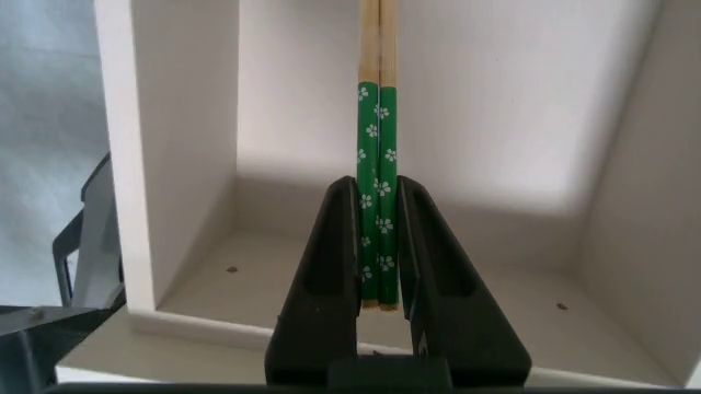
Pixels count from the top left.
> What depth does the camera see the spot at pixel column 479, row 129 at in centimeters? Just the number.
31.3
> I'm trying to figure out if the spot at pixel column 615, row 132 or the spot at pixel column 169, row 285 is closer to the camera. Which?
spot at pixel column 169, row 285
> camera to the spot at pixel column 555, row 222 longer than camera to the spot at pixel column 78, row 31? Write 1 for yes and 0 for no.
0
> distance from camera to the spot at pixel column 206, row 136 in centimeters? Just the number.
27.1
